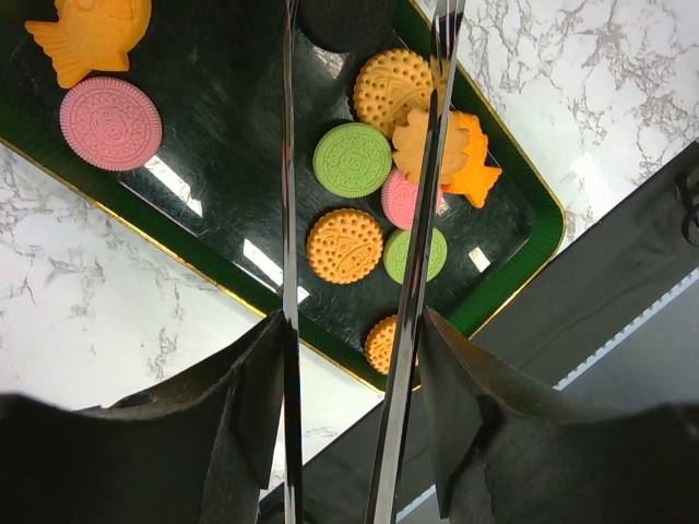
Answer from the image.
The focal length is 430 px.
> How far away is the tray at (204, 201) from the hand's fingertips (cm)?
13.7 centimeters
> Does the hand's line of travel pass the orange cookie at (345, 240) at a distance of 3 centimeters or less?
no
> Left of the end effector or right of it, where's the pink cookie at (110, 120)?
left
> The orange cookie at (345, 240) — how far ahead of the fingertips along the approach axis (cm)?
9.7 centimeters
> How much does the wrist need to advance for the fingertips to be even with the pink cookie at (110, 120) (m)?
0.106 meters
